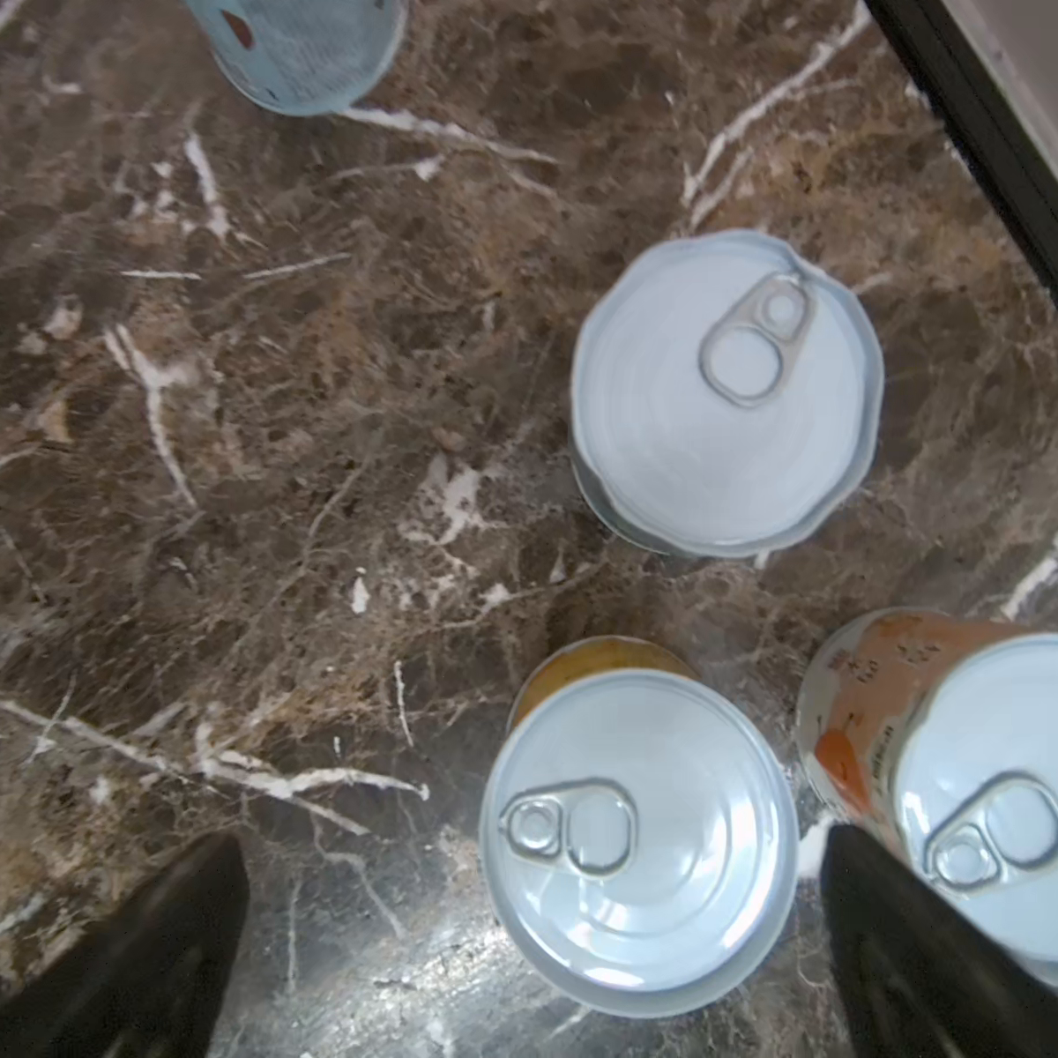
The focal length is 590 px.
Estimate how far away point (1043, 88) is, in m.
0.246
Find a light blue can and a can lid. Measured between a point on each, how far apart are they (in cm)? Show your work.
Light blue can: pixel (300, 53), depth ~ 19.4 cm
Can lid: pixel (635, 813), depth ~ 14.4 cm
Difference across the image ~ 23.3 cm
Depth difference = 19.4 - 14.4 = 5.0 cm
Straight-line distance = sqrt(difference across the image**2 + depth difference**2) = sqrt(23.3**2 + 5.0**2) = 23.8 cm
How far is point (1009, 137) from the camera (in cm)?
24.8
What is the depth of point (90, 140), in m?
0.222
